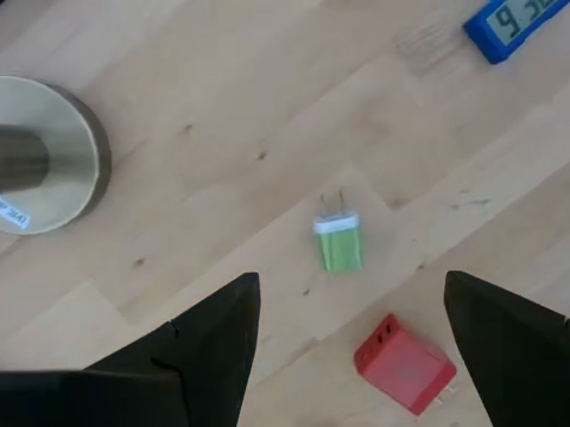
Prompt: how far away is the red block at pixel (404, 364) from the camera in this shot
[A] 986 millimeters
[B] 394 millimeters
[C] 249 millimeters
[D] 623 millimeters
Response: C

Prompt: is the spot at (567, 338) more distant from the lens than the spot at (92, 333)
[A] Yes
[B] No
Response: B

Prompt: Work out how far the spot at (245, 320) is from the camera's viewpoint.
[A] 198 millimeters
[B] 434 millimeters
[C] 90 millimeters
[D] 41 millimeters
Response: C

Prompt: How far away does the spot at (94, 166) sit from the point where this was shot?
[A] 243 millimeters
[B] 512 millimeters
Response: A

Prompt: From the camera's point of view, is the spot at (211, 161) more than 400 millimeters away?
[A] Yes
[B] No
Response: B

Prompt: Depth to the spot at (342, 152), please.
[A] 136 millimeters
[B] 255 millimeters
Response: B

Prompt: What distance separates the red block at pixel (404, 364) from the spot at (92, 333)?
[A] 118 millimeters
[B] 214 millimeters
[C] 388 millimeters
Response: B

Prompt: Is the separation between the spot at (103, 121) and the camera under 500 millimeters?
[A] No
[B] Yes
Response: B

